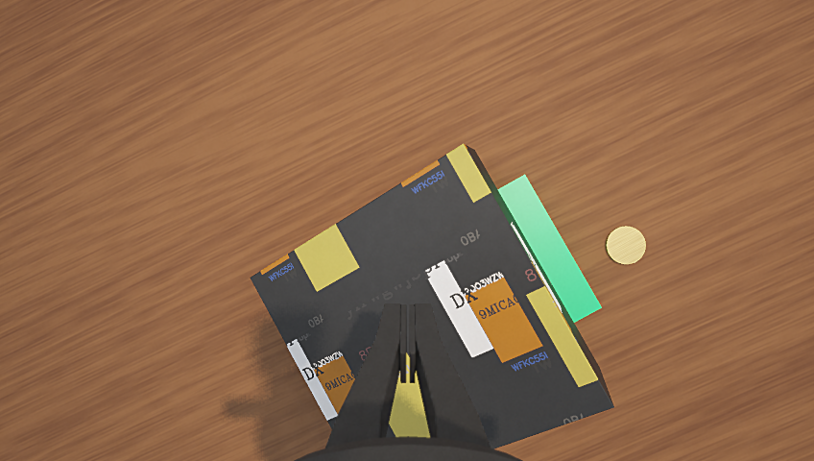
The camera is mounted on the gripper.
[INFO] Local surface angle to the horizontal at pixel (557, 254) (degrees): 0
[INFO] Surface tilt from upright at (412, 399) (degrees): 74
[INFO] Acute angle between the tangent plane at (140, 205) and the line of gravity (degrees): 90
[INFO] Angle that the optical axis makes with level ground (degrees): 87
